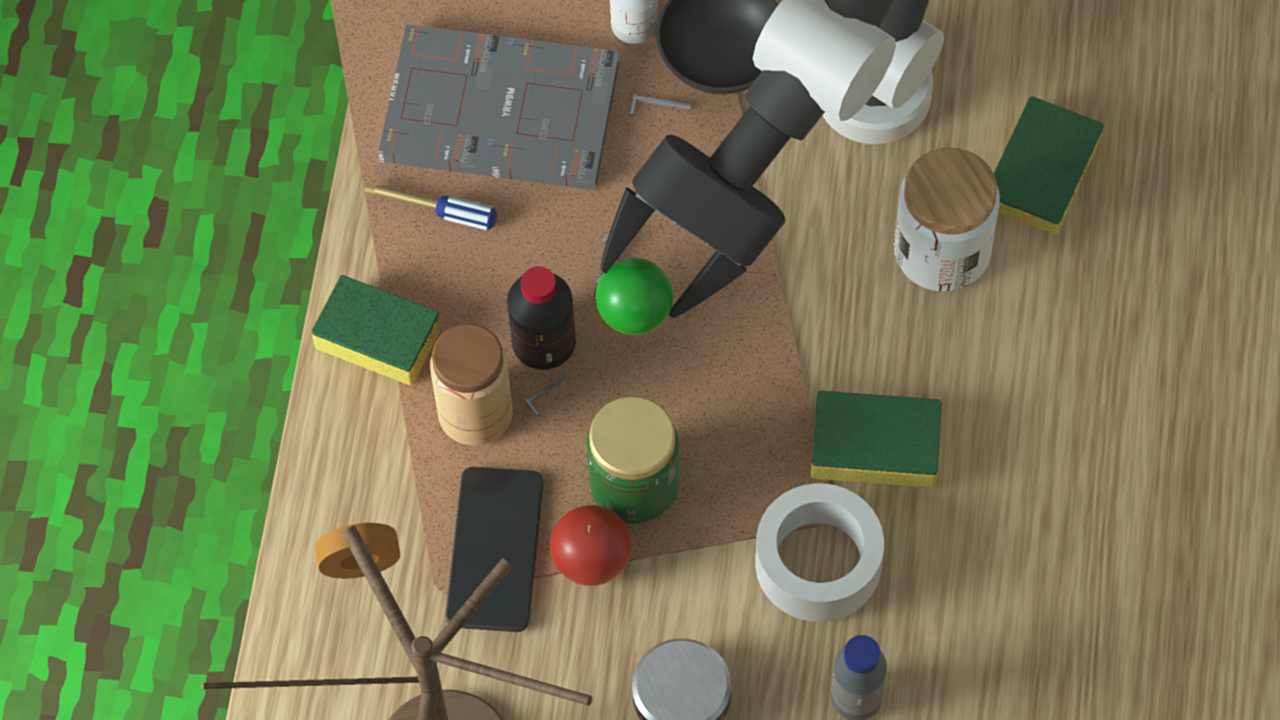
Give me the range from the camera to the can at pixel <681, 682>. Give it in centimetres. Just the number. 290
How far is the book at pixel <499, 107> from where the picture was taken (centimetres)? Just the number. 316
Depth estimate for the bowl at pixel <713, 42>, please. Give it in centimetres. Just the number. 321
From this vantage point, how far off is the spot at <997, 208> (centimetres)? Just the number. 302
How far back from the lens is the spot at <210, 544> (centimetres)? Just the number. 392
